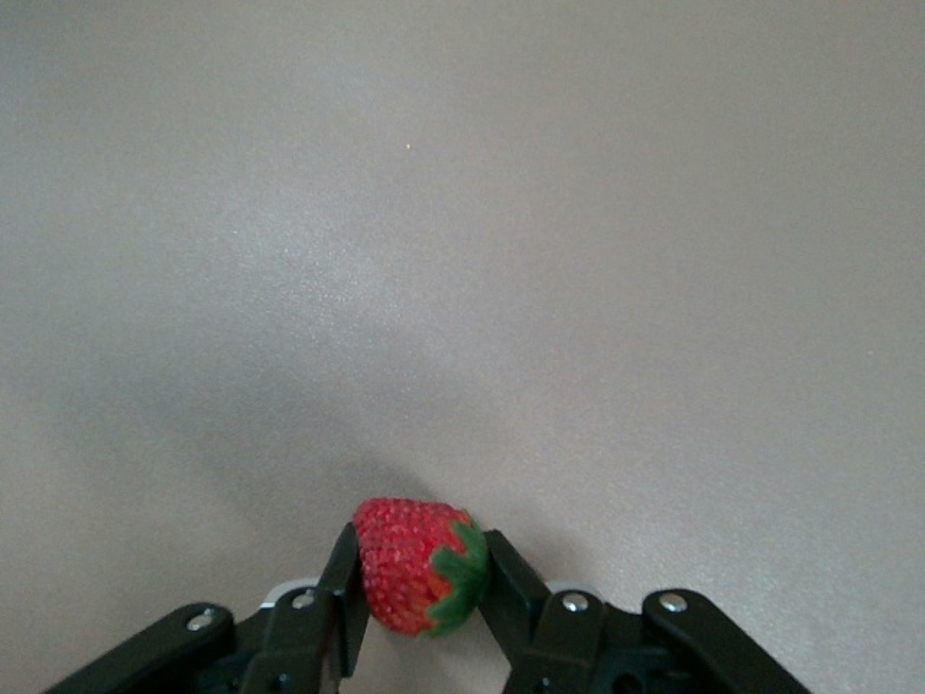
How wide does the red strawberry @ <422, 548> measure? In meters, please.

About 0.030 meters.

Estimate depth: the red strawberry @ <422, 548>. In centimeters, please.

12.9 centimeters, roughly.

